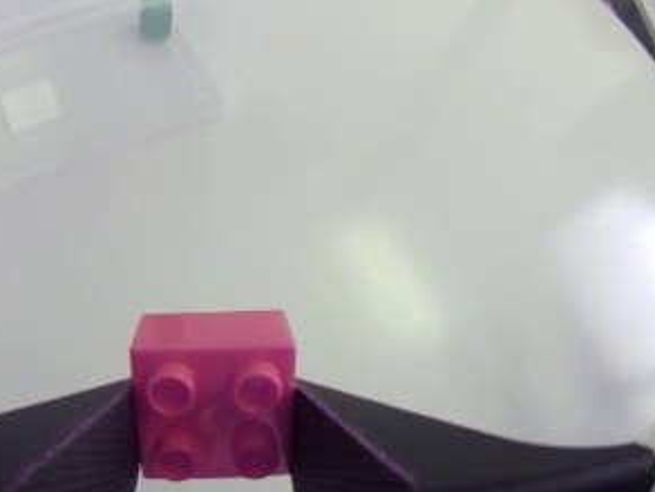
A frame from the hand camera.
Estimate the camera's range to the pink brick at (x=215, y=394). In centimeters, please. The depth is 9.0 centimeters.
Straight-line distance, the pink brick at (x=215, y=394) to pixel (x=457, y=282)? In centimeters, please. My estimate is 31.3 centimeters.
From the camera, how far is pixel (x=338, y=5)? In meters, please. That's 0.474 meters.
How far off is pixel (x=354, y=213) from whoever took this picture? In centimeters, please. I'd estimate 37.0 centimeters.
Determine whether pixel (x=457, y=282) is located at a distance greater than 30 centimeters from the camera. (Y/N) Y.
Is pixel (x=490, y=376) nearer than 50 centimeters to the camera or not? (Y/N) Y.
